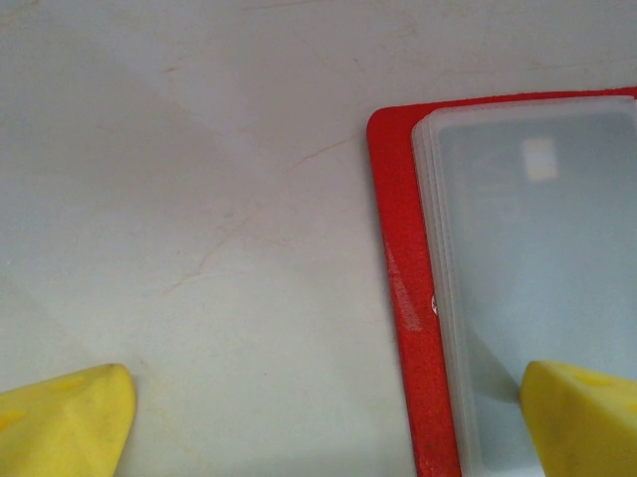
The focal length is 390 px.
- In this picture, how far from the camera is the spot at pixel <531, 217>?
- The spot at pixel <531, 217> sits about 4.2 inches away.
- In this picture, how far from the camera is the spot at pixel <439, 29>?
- The spot at pixel <439, 29> sits about 4.6 inches away.
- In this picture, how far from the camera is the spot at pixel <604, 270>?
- The spot at pixel <604, 270> sits about 4.1 inches away.
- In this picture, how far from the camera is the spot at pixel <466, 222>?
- The spot at pixel <466, 222> sits about 4.2 inches away.
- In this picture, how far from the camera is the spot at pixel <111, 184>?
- The spot at pixel <111, 184> sits about 4.1 inches away.
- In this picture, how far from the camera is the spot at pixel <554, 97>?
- The spot at pixel <554, 97> sits about 4.5 inches away.
